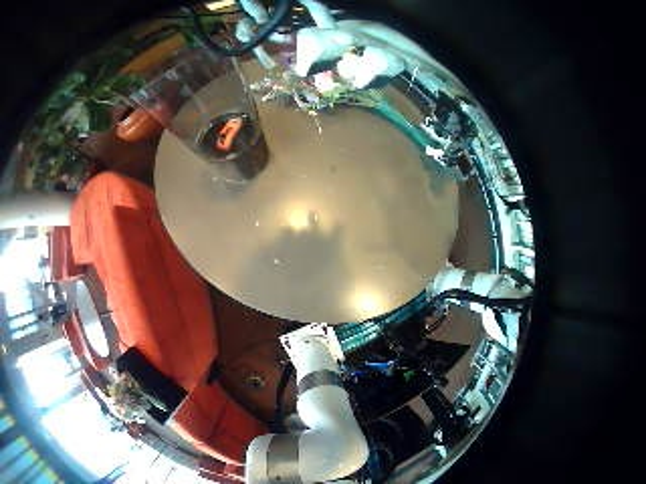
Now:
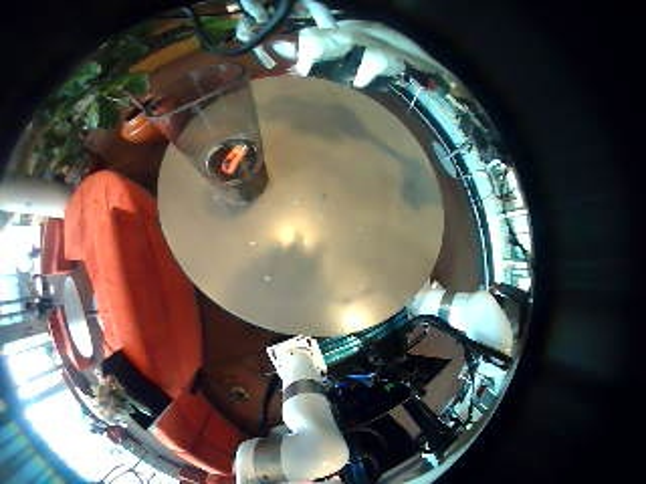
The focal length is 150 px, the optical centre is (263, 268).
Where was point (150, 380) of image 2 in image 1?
[164, 374]
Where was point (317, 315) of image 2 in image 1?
[334, 299]
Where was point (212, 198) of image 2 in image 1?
[212, 180]
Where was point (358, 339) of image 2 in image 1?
[376, 325]
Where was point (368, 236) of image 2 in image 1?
[383, 210]
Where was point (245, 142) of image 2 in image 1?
[239, 115]
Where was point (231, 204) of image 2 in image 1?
[231, 184]
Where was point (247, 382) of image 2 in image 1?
[262, 369]
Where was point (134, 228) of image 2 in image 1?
[138, 226]
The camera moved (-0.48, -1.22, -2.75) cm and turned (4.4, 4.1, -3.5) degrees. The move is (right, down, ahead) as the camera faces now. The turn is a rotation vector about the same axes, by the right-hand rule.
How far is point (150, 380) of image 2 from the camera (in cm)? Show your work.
Same point in image 1: (164, 374)
Lens distortion: too large to triangulate
Depth by eye ≈ 50.4 cm
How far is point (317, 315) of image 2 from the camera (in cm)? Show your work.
Same point in image 1: (334, 299)
Lens distortion: small
Corrected for the turn = (334, 299) rotated by (-4.4, -4.1, 3.5) degrees = (320, 314)
Shift in x = 320 − 317 = 3 px, too small to triangulate
Depth by eye ≈ 31.3 cm
